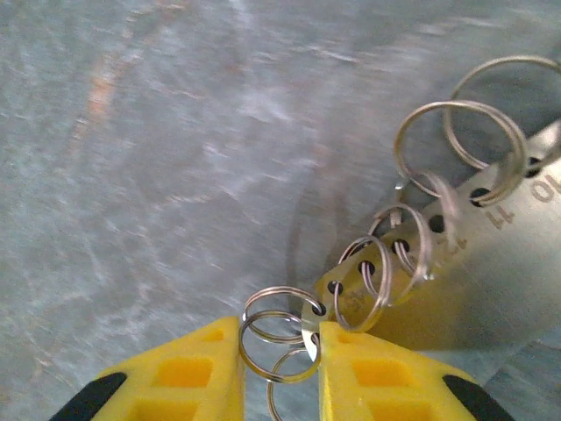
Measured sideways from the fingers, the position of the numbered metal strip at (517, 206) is 5 cm right.
